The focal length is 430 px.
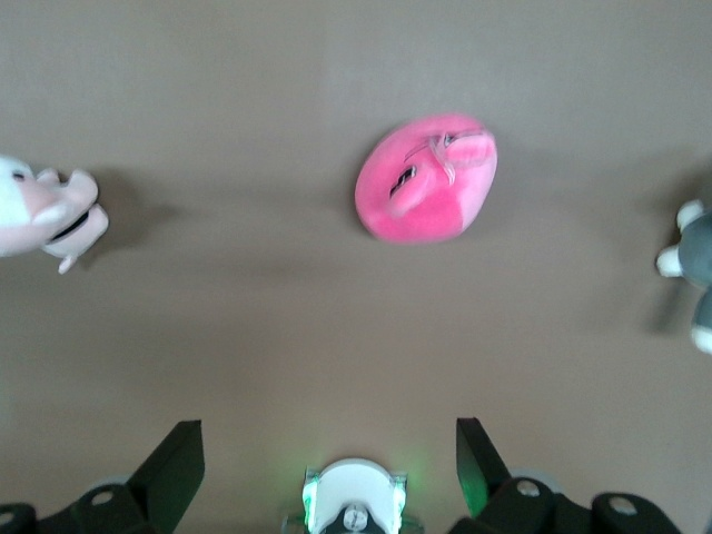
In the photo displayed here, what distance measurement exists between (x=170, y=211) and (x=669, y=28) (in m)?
0.727

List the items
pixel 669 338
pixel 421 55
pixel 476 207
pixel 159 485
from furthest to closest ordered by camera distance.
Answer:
pixel 669 338 > pixel 421 55 > pixel 476 207 > pixel 159 485

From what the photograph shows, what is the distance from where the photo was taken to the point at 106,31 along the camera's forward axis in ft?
1.848

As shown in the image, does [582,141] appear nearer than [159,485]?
No

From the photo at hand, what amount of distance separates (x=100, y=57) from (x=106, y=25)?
1.62 inches

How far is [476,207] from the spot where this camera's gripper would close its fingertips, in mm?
396

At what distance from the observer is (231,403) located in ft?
2.402

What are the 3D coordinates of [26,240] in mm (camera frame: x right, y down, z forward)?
(-394, -33, 505)

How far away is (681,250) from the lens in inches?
24.15

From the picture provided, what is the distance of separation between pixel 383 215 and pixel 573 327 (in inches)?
15.31

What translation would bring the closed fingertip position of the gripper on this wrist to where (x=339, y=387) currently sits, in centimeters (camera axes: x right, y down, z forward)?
(-2.1, 14.0, 55.9)

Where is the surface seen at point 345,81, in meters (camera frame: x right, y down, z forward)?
(-0.018, -0.254, 0.582)

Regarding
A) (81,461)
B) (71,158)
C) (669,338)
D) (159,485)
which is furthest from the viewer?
(81,461)

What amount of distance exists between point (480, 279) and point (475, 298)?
32 mm

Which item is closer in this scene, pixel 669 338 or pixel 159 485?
pixel 159 485

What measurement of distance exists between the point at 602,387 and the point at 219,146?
0.723 meters

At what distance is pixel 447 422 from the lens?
0.742m

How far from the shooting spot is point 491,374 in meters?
0.714

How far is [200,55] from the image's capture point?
0.572 meters

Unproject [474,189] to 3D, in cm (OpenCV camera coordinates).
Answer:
(12.8, -8.8, 47.7)

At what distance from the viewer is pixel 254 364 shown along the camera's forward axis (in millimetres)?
710

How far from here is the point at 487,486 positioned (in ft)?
0.373

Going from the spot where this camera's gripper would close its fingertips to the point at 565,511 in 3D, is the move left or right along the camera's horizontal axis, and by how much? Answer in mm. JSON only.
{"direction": "right", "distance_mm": 60}

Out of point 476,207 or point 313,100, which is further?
point 313,100

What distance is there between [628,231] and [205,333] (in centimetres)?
67.4

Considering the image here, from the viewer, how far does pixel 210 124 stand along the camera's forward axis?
1.962 feet

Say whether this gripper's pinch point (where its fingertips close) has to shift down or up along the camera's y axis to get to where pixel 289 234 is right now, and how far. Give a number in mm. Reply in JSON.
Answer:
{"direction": "up", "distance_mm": 112}
